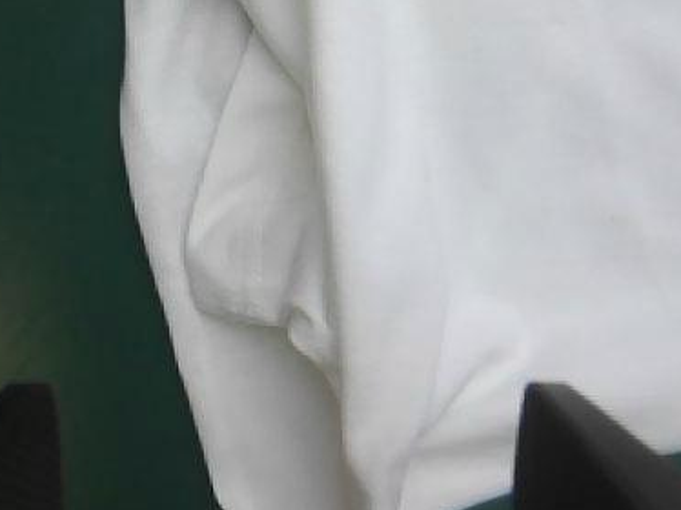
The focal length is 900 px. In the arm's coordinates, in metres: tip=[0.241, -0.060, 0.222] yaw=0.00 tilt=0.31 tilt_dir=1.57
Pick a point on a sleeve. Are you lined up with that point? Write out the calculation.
Sleeve: pixel (259, 421)
Where the gripper would land: (290, 298)
Gap right in the image ≈ -0.011 m
Gap up in the image ≈ -0.040 m
Image right, in the arm's axes = (cos(yaw), sin(yaw)) = (cos(0.00), sin(0.00)) = (1.000, 0.000)
Image up, in the arm's axes = (-sin(yaw), cos(yaw)) = (0.000, 1.000)
Move = gap right * image right + gap up * image up = -0.011 * (1.000, 0.000) + (-0.040) * (0.000, 1.000) = (-0.011, -0.040) m
Target = tip + move = (0.241, -0.060) + (-0.011, -0.040) = (0.230, -0.100) m
Length of the move = sqrt((-0.011)^2 + (-0.040)^2) = 0.041 m
Lined up (within 0.02 m)? 0.041 >= 0.02, so no
